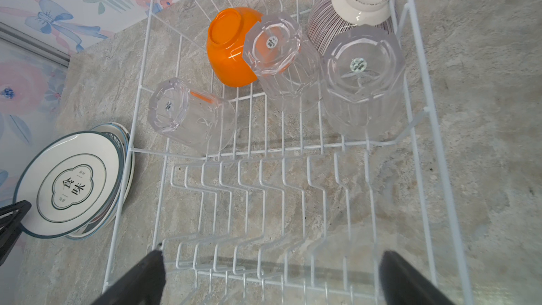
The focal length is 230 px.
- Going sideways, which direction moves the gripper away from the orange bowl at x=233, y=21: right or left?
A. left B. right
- B
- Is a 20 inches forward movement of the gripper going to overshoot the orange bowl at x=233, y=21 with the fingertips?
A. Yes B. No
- A
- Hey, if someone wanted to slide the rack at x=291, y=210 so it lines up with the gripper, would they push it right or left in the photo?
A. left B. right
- A
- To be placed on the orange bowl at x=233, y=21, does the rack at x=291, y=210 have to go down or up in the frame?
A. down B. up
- B
